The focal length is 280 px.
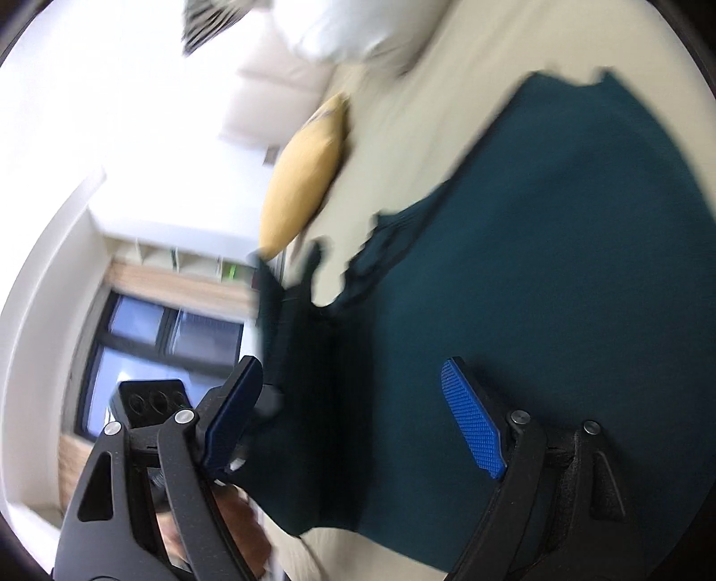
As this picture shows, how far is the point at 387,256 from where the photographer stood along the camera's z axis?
23.0cm

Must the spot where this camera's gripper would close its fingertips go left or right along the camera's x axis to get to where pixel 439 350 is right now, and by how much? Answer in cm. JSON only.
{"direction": "right", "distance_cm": 5.0}

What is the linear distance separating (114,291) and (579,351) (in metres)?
3.508

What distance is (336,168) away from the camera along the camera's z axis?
0.543 meters

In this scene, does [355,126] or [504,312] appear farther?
[355,126]

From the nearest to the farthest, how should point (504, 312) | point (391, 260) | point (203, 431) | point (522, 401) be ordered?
1. point (203, 431)
2. point (522, 401)
3. point (504, 312)
4. point (391, 260)

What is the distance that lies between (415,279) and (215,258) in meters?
2.734

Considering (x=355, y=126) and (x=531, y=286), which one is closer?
(x=531, y=286)

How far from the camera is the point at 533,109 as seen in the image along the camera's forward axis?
113 millimetres

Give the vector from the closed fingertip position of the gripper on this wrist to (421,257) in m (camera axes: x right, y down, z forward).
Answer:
(0.049, -0.059, 0.062)

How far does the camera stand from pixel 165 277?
2429 millimetres

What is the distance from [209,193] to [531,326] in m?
2.599

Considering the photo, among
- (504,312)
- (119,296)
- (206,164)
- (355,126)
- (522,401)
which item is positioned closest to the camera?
(522,401)

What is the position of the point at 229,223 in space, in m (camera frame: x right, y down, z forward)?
(-1.045, -0.566, 2.168)

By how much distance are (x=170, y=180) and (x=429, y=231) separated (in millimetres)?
2606

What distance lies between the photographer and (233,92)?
51.69 inches

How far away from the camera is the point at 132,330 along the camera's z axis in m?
2.277

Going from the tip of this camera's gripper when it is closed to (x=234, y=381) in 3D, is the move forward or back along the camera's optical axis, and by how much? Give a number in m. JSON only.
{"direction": "back", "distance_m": 0.034}

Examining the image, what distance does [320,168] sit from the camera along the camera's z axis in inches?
20.31

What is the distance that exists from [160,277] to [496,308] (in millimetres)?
3093

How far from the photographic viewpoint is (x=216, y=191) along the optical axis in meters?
2.123

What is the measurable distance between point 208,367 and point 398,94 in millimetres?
2852

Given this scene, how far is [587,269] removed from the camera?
8.3 centimetres

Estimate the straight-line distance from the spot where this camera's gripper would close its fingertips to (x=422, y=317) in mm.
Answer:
65

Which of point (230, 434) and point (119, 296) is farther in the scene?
point (119, 296)

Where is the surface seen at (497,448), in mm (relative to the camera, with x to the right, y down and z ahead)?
(44, 48, 64)

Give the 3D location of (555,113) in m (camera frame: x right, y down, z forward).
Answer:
(0.115, -0.099, 0.099)
